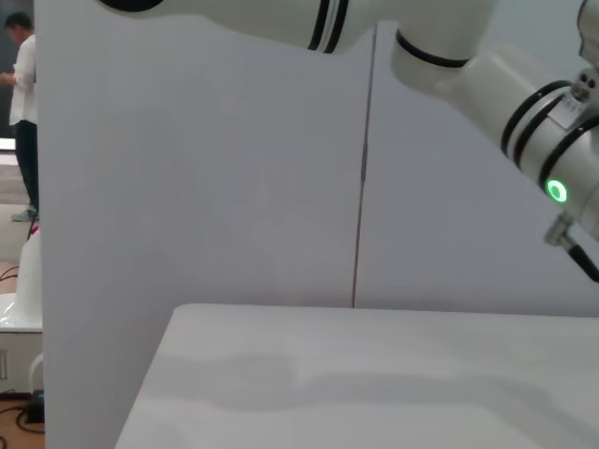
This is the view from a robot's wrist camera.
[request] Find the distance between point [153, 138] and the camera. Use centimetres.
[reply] 78.5 centimeters.
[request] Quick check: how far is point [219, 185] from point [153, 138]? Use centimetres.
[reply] 9.3 centimeters.
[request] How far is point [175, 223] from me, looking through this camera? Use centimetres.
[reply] 80.6 centimeters.
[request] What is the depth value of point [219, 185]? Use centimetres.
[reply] 79.9 centimeters.
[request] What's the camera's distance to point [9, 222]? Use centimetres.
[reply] 369.2 centimeters.
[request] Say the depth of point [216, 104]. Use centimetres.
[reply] 78.1 centimeters.
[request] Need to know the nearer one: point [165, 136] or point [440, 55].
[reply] Point [440, 55].
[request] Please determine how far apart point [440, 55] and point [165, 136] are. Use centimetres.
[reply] 40.9 centimeters.
